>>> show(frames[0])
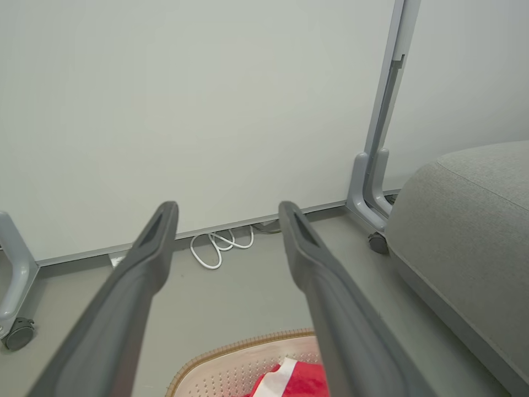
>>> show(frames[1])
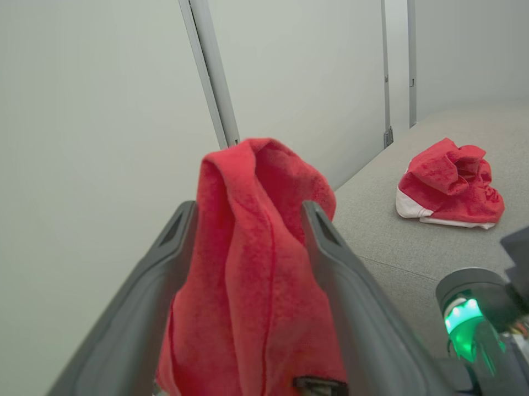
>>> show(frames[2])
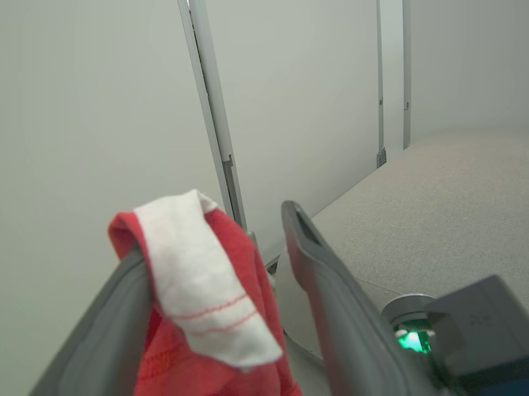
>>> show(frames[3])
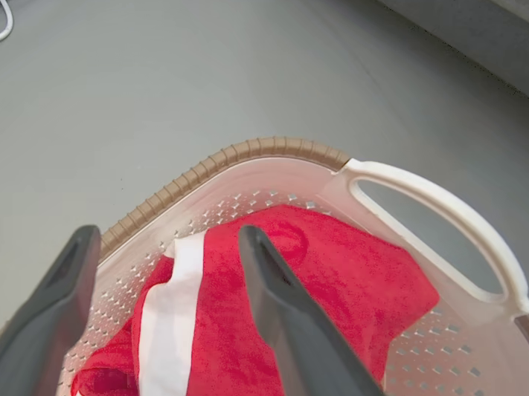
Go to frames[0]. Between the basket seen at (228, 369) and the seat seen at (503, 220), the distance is 48.6 cm.
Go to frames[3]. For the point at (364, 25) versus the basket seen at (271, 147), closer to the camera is the basket seen at (271, 147).
